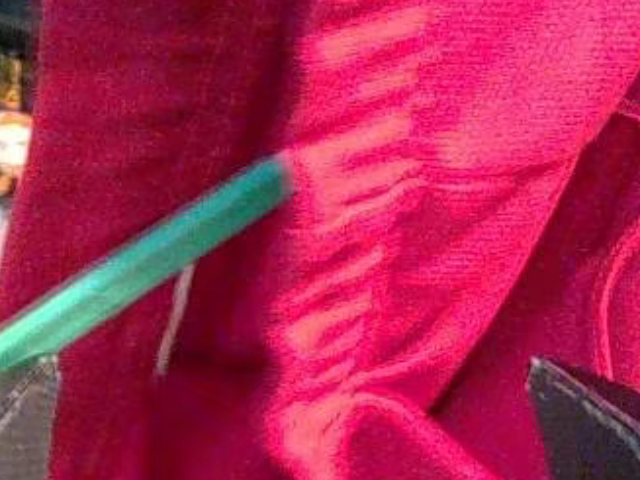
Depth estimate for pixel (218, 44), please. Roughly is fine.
Looks like 0.11 m.
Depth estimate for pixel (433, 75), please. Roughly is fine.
Looks like 0.12 m.
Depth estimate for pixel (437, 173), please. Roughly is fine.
Looks like 0.12 m.
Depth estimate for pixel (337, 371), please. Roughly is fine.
Looks like 0.12 m.
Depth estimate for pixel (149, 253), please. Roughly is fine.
Looks like 0.11 m.
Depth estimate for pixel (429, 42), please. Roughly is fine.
Looks like 0.11 m.
